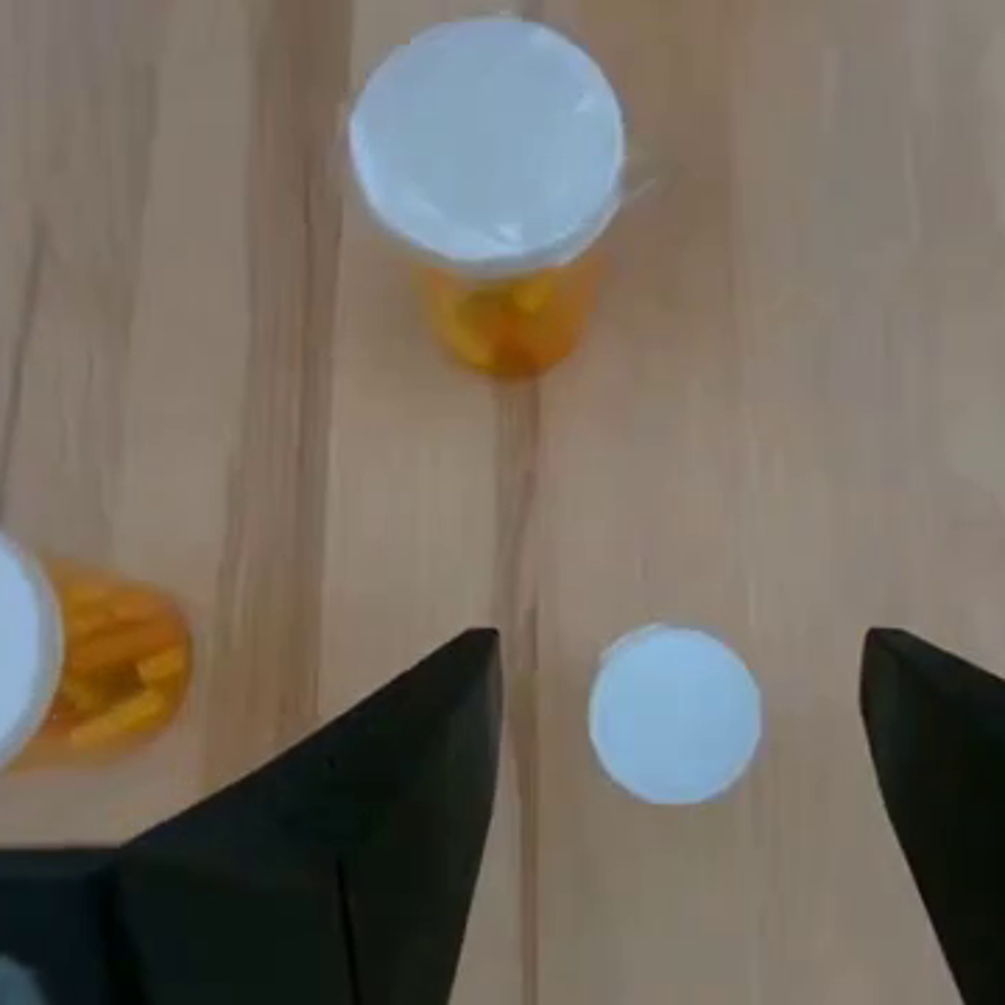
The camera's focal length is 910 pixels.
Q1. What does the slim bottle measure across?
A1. Roughly 2.6cm.

